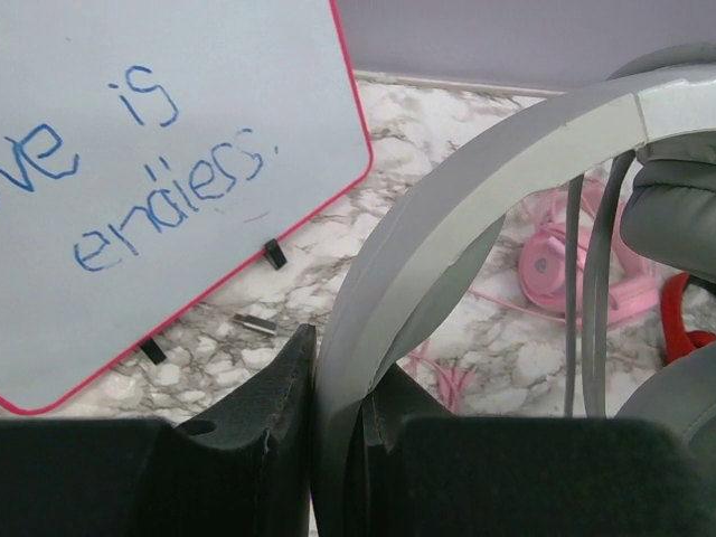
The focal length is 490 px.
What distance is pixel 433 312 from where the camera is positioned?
0.103 metres

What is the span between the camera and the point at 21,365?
39.0cm

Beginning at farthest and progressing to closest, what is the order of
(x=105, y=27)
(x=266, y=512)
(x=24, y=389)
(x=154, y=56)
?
1. (x=24, y=389)
2. (x=154, y=56)
3. (x=105, y=27)
4. (x=266, y=512)

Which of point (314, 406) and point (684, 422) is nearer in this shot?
point (314, 406)

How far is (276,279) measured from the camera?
52.8 cm

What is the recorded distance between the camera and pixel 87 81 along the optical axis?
1.112ft

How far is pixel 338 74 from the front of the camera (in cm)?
47.2

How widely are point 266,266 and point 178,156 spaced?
0.163 metres

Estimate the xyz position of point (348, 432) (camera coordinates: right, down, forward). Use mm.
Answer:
(-2, 32, 94)

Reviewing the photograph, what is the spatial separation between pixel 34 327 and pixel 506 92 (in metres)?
0.632

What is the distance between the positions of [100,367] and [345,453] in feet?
1.361

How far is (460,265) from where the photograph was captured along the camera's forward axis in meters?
0.098

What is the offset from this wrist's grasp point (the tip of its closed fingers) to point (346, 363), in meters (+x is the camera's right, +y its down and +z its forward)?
(0.003, -0.003, -0.058)

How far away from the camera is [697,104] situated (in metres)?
0.084

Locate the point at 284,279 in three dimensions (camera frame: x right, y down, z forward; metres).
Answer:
(-0.080, 0.012, 0.531)

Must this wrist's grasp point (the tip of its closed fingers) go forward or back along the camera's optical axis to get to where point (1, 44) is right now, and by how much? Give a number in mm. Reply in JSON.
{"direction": "forward", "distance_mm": 152}

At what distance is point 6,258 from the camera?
13.83 inches

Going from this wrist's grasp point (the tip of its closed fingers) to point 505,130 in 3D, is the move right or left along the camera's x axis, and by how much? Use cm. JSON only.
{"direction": "right", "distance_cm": 3.3}

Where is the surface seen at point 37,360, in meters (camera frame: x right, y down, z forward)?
(-0.264, 0.076, 0.396)

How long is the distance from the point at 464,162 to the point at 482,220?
1.3 centimetres

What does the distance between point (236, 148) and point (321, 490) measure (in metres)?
0.384

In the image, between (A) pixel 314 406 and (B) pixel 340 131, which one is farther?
(B) pixel 340 131

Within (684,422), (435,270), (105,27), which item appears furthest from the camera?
(105,27)

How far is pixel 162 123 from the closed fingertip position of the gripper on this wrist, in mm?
310

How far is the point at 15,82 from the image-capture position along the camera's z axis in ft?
1.028

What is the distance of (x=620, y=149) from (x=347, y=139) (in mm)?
449
